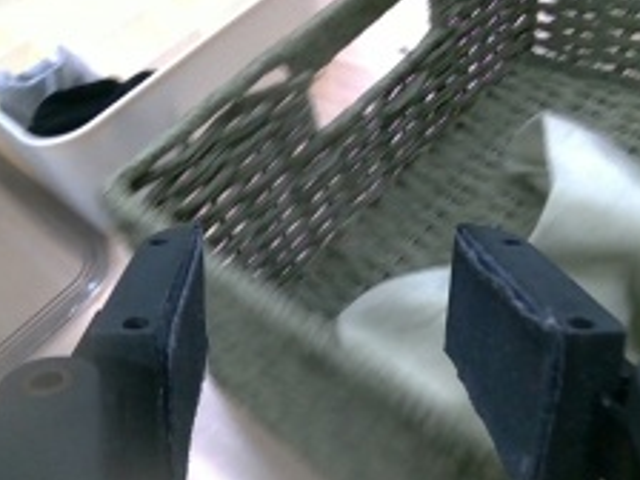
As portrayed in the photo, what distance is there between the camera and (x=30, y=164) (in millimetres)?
351

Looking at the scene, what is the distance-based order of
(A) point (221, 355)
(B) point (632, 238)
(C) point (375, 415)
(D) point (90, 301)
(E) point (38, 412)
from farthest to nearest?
(D) point (90, 301), (A) point (221, 355), (B) point (632, 238), (C) point (375, 415), (E) point (38, 412)

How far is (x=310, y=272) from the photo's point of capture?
28.8 cm

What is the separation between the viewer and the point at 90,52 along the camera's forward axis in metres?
0.397

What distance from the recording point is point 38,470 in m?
0.053

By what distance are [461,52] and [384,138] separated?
61 millimetres

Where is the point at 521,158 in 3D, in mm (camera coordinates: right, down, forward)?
(98, -40, 311)

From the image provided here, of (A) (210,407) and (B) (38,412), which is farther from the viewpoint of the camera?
(A) (210,407)

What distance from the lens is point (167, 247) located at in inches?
3.66

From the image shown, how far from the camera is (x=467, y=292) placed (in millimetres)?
97

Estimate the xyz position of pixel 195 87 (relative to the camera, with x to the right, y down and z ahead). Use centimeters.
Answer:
(-6.4, -7.9, 31.5)

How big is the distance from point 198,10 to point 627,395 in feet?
1.434

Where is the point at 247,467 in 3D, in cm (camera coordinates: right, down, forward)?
(-2.9, 8.9, 24.3)

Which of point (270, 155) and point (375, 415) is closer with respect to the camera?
point (375, 415)

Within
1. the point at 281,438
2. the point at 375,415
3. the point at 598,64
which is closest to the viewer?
the point at 375,415

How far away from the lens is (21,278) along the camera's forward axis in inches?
13.00

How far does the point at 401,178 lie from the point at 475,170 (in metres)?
0.036

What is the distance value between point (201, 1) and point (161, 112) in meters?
0.176

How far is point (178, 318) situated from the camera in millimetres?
77

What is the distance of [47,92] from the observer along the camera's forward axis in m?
0.323

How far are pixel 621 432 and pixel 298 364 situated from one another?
9.5cm

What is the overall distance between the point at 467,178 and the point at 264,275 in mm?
114
